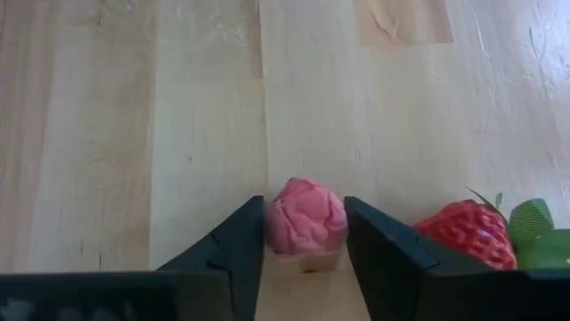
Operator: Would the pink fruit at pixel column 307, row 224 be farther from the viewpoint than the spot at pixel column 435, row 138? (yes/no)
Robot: no
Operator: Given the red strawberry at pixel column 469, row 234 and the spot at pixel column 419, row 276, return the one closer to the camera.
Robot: spot at pixel column 419, row 276
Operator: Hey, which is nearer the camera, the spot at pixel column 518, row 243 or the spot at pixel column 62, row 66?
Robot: spot at pixel column 518, row 243
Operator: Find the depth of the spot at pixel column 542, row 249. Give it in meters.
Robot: 0.093
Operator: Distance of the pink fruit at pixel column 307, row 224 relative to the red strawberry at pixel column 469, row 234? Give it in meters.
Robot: 0.050
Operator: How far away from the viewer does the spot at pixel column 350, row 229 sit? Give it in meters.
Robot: 0.098
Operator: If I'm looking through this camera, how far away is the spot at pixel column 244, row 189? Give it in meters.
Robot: 0.111
